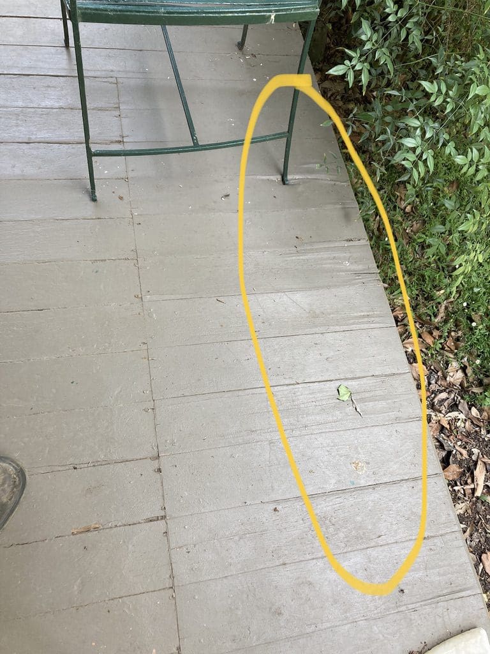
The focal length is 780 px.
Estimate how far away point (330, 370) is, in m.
1.465
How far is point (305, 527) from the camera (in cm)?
131.7
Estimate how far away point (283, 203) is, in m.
1.630
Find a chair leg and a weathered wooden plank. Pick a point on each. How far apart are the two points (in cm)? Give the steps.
Chair leg: at (84, 105), depth: about 141.8 cm
Weathered wooden plank: at (296, 531), depth: about 131.2 cm
Offset in the image plane: about 83.4 cm
Depth offset = 141.8 - 131.2 = 10.6 cm
Distance = sqrt(offset in the image plane^2 + depth offset^2) = sqrt(83.4^2 + 10.6^2) = 84.1 cm
